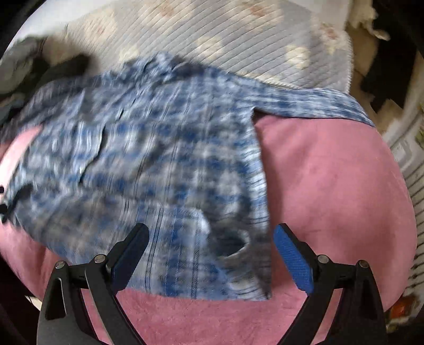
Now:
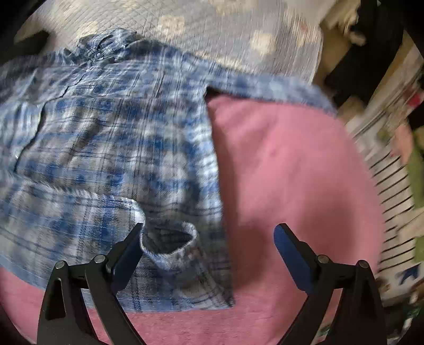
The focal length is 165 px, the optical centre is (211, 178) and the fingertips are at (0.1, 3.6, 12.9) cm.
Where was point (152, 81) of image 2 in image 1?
[203, 105]
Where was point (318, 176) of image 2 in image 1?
[354, 189]
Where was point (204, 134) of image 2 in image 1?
[254, 154]
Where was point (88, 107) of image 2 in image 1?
[149, 132]
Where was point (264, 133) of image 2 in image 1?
[306, 150]
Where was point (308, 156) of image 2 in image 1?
[345, 170]
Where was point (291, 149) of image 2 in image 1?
[330, 164]
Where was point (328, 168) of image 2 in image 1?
[364, 180]
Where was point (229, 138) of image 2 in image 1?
[275, 157]
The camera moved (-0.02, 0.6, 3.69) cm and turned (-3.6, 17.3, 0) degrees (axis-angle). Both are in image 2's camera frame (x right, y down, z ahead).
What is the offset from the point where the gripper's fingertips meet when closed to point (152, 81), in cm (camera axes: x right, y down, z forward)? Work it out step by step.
In image 1: (203, 105)
Lens distortion: too large to triangulate
Estimated depth ≈ 23.0 cm
Right of the camera ≈ -10.1 cm
Down from the camera ≈ -16.4 cm
Offset = (right, down, depth) - fingertips = (-10.1, -16.4, 23.0) - (0.1, 3.6, 12.9) = (-10.2, -20.0, 10.1) cm
Between the fingers? no
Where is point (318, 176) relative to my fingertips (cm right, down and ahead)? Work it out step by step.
In image 1: (354, 189)
Lens distortion: too large to triangulate
Estimated depth ≈ 20.7 cm
Right of the camera ≈ 15.8 cm
Down from the camera ≈ -0.3 cm
Offset = (right, down, depth) - fingertips = (15.8, -0.3, 20.7) - (0.1, 3.6, 12.9) = (15.7, -3.9, 7.8) cm
Between the fingers? no
